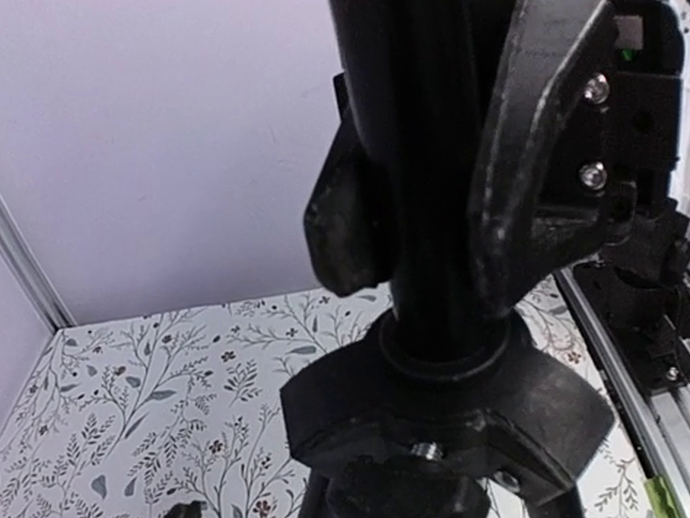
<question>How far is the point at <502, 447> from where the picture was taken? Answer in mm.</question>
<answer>I'd estimate 85 millimetres.</answer>
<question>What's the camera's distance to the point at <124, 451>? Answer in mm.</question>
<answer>Maybe 463 millimetres.</answer>
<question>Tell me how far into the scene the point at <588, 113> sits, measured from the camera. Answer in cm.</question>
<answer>About 10.1 centimetres.</answer>
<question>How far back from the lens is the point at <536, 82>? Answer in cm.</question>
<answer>Roughly 7.9 centimetres.</answer>
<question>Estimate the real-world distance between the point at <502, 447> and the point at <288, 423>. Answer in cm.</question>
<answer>Somewhere around 4.4 centimetres.</answer>
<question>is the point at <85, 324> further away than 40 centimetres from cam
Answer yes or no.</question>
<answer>Yes.</answer>
